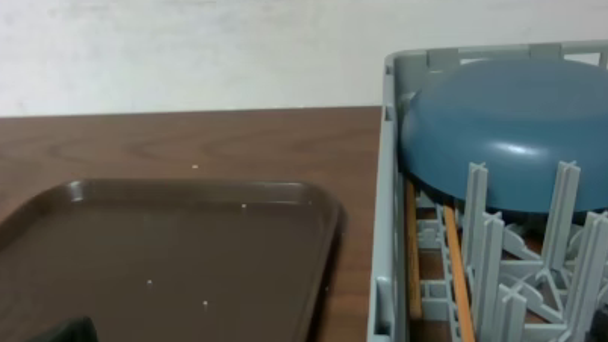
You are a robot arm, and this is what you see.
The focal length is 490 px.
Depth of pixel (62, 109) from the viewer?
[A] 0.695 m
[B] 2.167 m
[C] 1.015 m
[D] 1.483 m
A

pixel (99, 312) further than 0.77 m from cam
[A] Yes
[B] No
B

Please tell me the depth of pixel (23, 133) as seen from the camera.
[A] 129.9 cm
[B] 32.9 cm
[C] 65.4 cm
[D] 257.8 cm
C

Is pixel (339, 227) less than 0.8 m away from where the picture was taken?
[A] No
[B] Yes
B

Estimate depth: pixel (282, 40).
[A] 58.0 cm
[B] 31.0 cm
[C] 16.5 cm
A

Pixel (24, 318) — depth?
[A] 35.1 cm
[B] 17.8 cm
A

